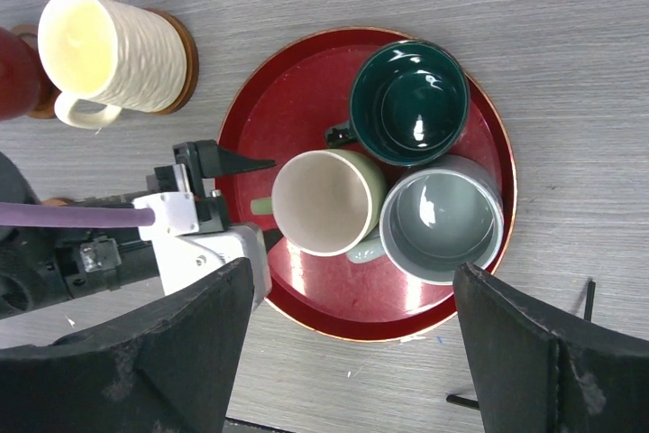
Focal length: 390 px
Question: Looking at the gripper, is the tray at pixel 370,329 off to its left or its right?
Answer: right

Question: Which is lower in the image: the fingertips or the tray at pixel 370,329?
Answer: the tray at pixel 370,329

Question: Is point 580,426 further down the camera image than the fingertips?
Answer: yes

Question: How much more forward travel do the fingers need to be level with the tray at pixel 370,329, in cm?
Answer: ~9.4 centimeters

